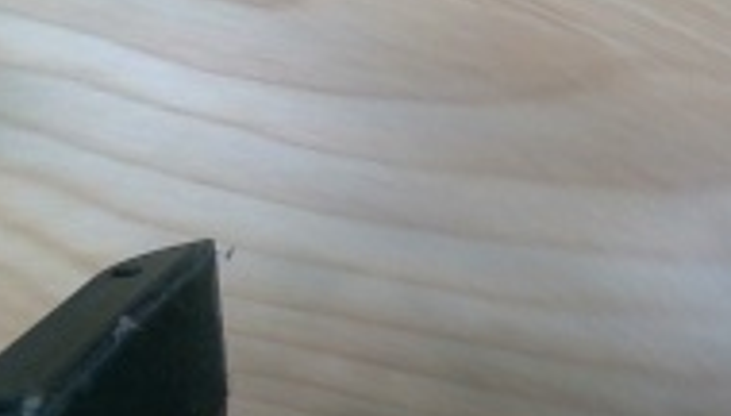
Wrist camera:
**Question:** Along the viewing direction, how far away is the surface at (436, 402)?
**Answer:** The surface at (436, 402) sits about 12.5 cm away.

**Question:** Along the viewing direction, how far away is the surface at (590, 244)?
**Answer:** The surface at (590, 244) sits about 13.3 cm away.

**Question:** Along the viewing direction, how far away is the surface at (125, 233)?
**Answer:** The surface at (125, 233) sits about 13.9 cm away.

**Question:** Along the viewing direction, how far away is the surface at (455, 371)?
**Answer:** The surface at (455, 371) sits about 12.7 cm away.

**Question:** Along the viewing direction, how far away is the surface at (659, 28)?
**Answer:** The surface at (659, 28) sits about 14.7 cm away.

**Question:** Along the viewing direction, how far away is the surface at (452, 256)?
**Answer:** The surface at (452, 256) sits about 13.4 cm away.

